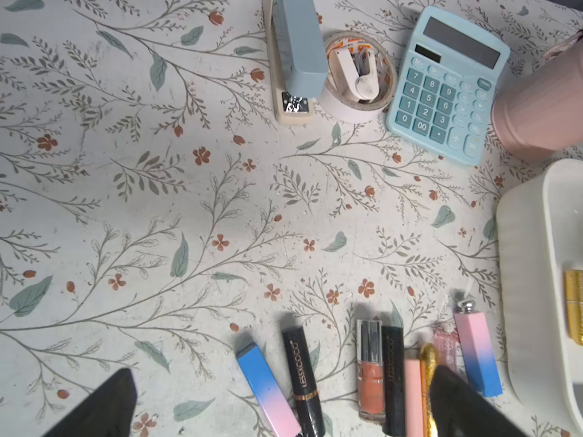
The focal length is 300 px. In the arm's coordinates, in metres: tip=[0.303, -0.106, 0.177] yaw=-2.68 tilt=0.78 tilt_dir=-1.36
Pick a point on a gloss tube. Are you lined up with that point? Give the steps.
Gloss tube: at (308, 405)
Spot straight below the gripper: (232, 333)
Offset right in the image ≈ 0.060 m
Offset up in the image ≈ -0.050 m
Image right, in the arm's axes = (cos(yaw), sin(yaw)) = (cos(-2.68), sin(-2.68)) = (-0.895, -0.445)
Image up, in the arm's axes = (-sin(yaw), cos(yaw)) = (0.445, -0.895)
Move = offset right × image right + offset up × image up = 0.060 × (-0.895, -0.445) + (-0.050) × (0.445, -0.895) = (-0.076, 0.018) m
New position = tip + move = (0.303, -0.106) + (-0.076, 0.018) = (0.227, -0.088) m
Length of the move = √((-0.076)² + 0.018²) = 0.078 m
Lined up (within 0.02 m)? 0.078 ≥ 0.02, so no
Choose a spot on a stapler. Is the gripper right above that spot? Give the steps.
Stapler: at (290, 18)
Spot straight below the gripper: (232, 333)
Offset right in the image ≈ 0.035 m
Offset up in the image ≈ 0.252 m
Image right, in the arm's axes = (cos(yaw), sin(yaw)) = (cos(-2.68), sin(-2.68)) = (-0.895, -0.445)
Image up, in the arm's axes = (-sin(yaw), cos(yaw)) = (0.445, -0.895)
Move = offset right × image right + offset up × image up = 0.035 × (-0.895, -0.445) + 0.252 × (0.445, -0.895) = (0.081, -0.241) m
New position = tip + move = (0.303, -0.106) + (0.081, -0.241) = (0.384, -0.347) m
Length of the move = √(0.081² + (-0.241)²) = 0.254 m
Lined up (within 0.02 m)? 0.254 ≥ 0.02, so no
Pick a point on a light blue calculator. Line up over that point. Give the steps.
Light blue calculator: at (455, 57)
Spot straight below the gripper: (232, 333)
Offset right in the image ≈ 0.242 m
Offset up in the image ≈ 0.280 m
Image right, in the arm's axes = (cos(yaw), sin(yaw)) = (cos(-2.68), sin(-2.68)) = (-0.895, -0.445)
Image up, in the arm's axes = (-sin(yaw), cos(yaw)) = (0.445, -0.895)
Move = offset right × image right + offset up × image up = 0.242 × (-0.895, -0.445) + 0.280 × (0.445, -0.895) = (-0.092, -0.358) m
New position = tip + move = (0.303, -0.106) + (-0.092, -0.358) = (0.211, -0.464) m
Length of the move = √((-0.092)² + (-0.358)²) = 0.370 m
Lined up before moving (within 0.02 m)? 0.370 ≥ 0.02, so no
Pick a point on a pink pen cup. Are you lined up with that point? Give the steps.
Pink pen cup: at (568, 105)
Spot straight below the gripper: (232, 333)
Offset right in the image ≈ 0.318 m
Offset up in the image ≈ 0.202 m
Image right, in the arm's axes = (cos(yaw), sin(yaw)) = (cos(-2.68), sin(-2.68)) = (-0.895, -0.445)
Image up, in the arm's axes = (-sin(yaw), cos(yaw)) = (0.445, -0.895)
Move = offset right × image right + offset up × image up = 0.318 × (-0.895, -0.445) + 0.202 × (0.445, -0.895) = (-0.195, -0.322) m
New position = tip + move = (0.303, -0.106) + (-0.195, -0.322) = (0.108, -0.428) m
Length of the move = √((-0.195)² + (-0.322)²) = 0.376 m
Lined up (within 0.02 m)? 0.376 ≥ 0.02, so no
